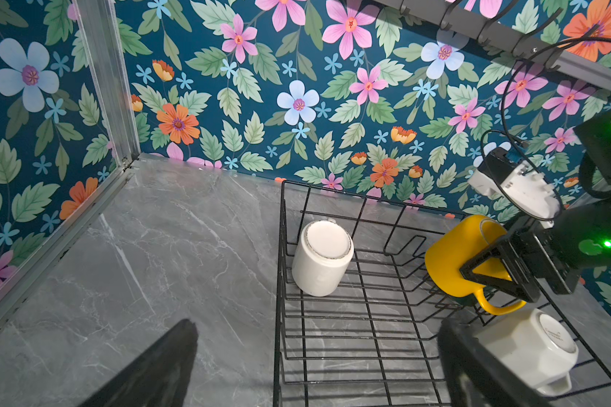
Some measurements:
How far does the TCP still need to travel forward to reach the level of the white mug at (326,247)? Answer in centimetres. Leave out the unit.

22.2

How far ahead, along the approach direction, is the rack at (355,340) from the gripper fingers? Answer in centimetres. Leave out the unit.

17.5

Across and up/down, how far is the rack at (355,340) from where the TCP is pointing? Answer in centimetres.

right: 5.3, down: 26.9

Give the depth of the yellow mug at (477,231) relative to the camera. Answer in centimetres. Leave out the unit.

32.3

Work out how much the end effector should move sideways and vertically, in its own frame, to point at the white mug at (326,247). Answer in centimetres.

right: 0.8, down: 14.1

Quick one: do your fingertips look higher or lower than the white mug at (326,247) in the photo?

lower

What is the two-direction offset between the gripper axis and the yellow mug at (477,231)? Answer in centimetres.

right: 20.7, down: 10.1

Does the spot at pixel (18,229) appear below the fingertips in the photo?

no

